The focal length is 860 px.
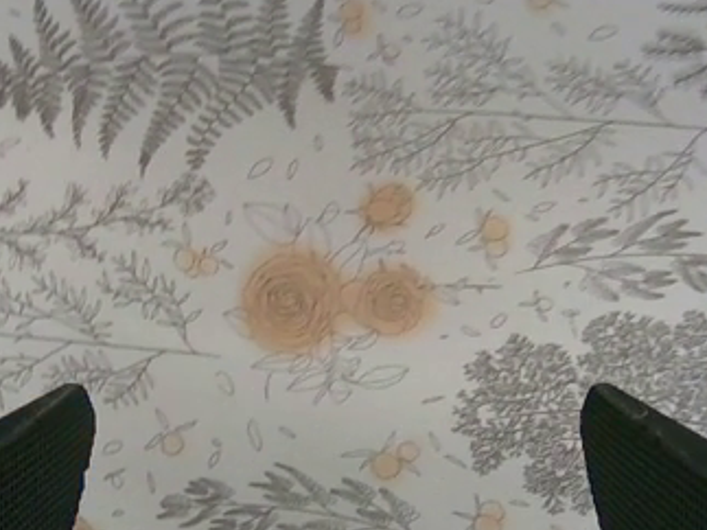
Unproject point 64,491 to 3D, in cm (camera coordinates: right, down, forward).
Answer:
(-4.6, 3.6, 13.3)

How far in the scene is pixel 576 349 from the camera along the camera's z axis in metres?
0.349

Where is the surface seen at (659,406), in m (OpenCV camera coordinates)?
(0.124, 0.057, 0.346)

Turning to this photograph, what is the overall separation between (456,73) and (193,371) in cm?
16.5

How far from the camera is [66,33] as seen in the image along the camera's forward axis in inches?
14.54

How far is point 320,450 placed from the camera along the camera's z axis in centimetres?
35.2

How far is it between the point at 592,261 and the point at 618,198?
1.11 inches

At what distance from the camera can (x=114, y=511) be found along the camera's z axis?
1.161 feet

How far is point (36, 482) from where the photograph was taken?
0.121 metres

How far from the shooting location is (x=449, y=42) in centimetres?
36.1

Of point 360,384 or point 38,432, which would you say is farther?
point 360,384

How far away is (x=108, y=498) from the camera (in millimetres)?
354

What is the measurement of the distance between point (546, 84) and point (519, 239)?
2.57 inches

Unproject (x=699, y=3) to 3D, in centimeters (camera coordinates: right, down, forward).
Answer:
(14.2, -10.7, 35.7)

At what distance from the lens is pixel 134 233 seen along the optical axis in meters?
0.362

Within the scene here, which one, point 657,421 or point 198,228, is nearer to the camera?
point 657,421

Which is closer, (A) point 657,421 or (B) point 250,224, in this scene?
(A) point 657,421

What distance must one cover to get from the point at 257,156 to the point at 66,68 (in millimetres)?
91

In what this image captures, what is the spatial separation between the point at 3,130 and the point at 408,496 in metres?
0.231

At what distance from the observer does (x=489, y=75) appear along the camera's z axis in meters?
0.359

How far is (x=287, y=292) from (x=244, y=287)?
0.060ft
